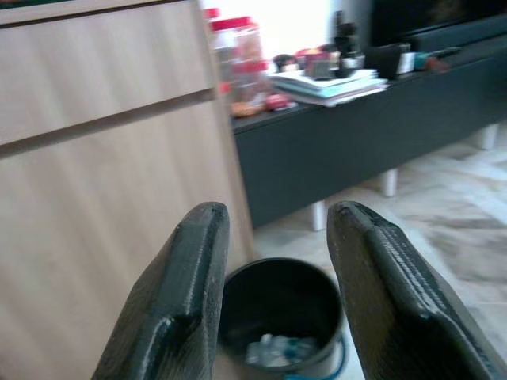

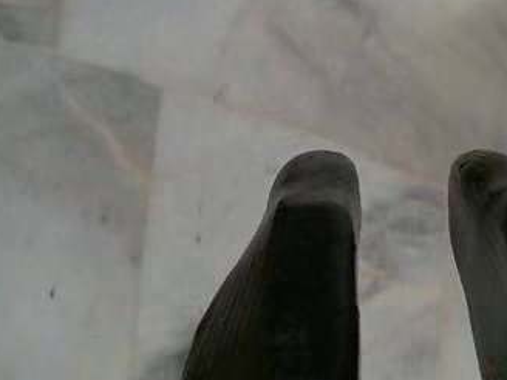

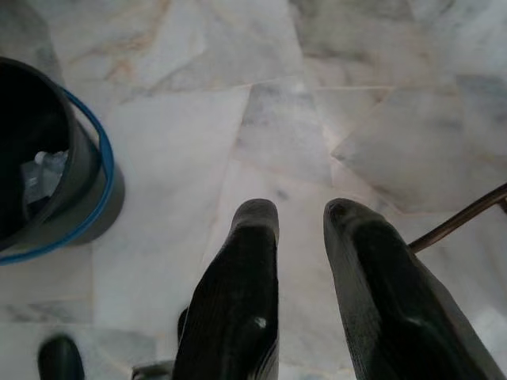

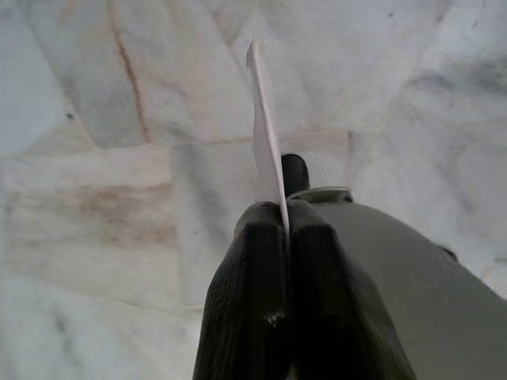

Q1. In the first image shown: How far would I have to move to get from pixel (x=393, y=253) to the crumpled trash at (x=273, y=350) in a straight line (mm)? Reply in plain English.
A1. Around 890 millimetres.

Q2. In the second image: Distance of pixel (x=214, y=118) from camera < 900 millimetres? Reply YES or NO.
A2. YES

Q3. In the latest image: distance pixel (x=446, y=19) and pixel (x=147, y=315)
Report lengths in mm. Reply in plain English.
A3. Around 825 millimetres.

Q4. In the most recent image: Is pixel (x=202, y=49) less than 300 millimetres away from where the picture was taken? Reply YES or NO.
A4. NO

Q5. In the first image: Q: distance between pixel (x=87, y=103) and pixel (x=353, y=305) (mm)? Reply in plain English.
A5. 562 millimetres or so.

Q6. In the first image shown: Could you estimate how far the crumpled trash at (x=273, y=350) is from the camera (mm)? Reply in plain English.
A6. Looks like 853 millimetres.

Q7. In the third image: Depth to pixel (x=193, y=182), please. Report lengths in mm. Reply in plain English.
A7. Depth: 710 millimetres.

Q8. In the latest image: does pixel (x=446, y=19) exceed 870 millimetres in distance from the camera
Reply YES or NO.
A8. NO

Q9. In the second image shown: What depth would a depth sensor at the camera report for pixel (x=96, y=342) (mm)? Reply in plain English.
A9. Roughly 688 millimetres from the viewpoint.

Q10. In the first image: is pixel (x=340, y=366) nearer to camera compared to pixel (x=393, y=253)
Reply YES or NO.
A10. NO

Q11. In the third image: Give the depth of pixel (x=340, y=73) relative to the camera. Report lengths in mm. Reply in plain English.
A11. Its depth is about 787 millimetres.

